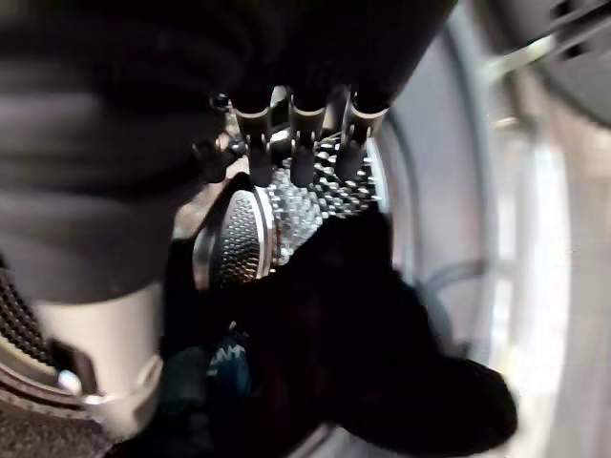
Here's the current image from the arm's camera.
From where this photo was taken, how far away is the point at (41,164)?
Close to 55 millimeters.

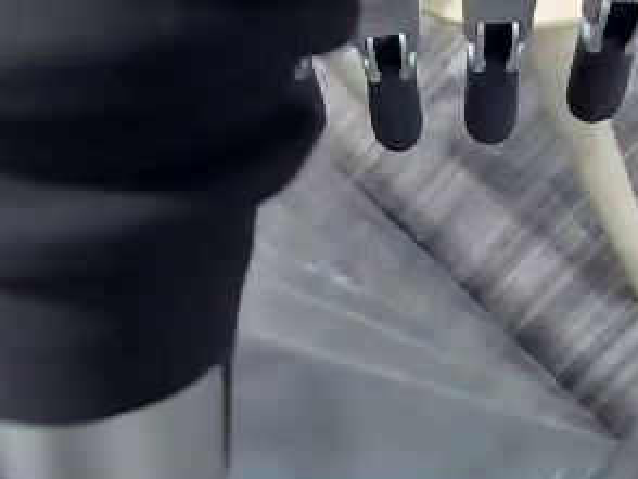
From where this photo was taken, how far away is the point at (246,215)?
Close to 63 millimeters.

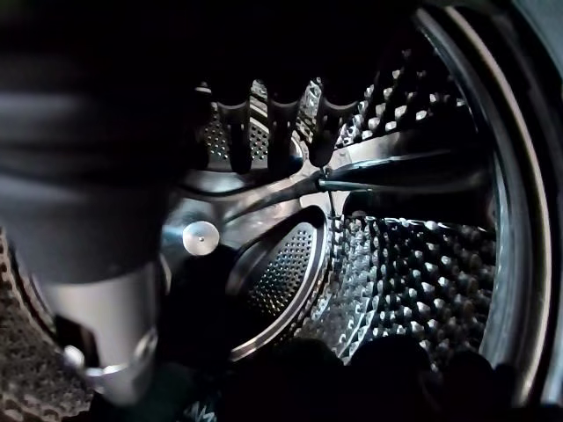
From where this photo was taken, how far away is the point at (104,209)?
Close to 65 millimeters.

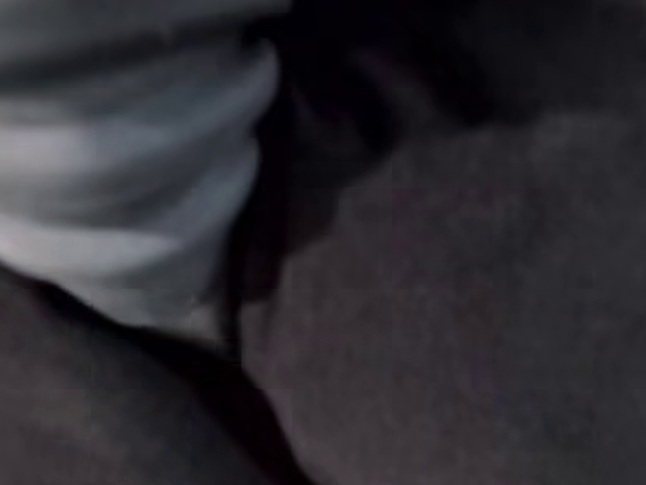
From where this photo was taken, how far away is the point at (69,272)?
Close to 66 millimeters.

